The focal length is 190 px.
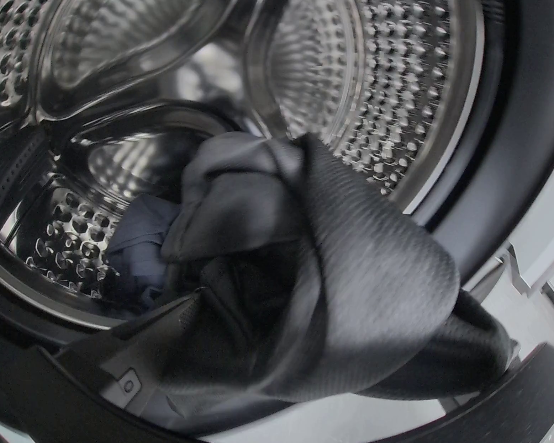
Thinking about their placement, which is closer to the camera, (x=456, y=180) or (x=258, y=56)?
(x=456, y=180)

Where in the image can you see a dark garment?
[367,299]

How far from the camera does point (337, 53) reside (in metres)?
0.215

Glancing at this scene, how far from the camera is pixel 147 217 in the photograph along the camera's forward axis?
0.513 ft

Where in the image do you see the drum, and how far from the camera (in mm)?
(316,57), 219 mm

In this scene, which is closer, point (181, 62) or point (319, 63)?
point (181, 62)

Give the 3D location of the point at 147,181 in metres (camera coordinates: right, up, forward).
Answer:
(-0.215, 0.061, 0.267)

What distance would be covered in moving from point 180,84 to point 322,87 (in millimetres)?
222

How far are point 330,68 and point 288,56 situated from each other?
3.38 inches

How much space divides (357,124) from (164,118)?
0.300 metres

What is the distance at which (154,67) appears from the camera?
0.141m

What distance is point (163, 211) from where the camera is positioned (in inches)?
6.70

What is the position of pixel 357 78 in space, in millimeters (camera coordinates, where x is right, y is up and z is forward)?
(134, 237, 236)

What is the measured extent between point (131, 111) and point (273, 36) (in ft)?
0.657

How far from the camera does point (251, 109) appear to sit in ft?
0.736

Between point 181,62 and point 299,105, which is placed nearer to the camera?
point 181,62

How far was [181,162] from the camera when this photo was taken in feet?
0.915

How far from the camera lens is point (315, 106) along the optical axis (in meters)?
0.277

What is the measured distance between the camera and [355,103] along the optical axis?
264 mm
